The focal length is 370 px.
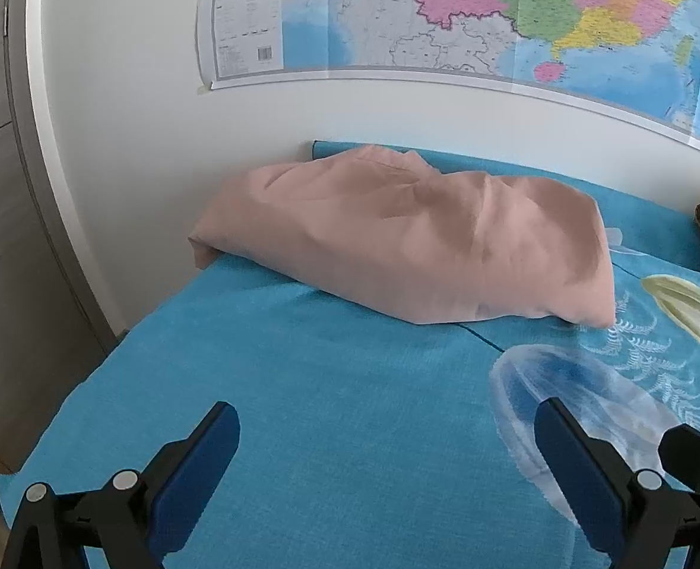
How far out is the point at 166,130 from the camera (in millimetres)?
561

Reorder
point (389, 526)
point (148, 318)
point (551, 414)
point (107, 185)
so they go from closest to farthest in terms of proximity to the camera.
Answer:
point (551, 414), point (389, 526), point (148, 318), point (107, 185)

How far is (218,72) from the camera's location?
45.4cm

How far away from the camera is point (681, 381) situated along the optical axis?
7.05 inches

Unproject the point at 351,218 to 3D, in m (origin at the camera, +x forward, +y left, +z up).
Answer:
(0.301, -0.001, 0.055)

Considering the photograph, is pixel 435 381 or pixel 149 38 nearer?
pixel 435 381

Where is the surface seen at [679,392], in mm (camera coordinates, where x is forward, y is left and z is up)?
(173, -235, -76)

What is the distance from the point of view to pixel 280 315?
0.27m

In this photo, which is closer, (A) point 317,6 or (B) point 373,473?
(B) point 373,473

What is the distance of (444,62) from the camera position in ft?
1.16

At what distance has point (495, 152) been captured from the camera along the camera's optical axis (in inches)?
15.73

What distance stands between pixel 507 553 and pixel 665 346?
213 millimetres

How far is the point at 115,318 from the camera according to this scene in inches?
43.38

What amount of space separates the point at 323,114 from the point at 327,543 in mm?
463

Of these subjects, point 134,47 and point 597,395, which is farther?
point 134,47

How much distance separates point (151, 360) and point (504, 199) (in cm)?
30.1

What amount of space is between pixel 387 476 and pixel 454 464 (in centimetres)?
3.6

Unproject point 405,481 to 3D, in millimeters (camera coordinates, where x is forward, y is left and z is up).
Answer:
(166, -27, -101)

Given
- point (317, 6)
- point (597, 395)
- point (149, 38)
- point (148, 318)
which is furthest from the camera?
point (149, 38)

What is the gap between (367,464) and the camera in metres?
0.18

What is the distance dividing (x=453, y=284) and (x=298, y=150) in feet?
1.15

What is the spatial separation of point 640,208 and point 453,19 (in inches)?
12.41

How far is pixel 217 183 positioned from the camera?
58.8cm
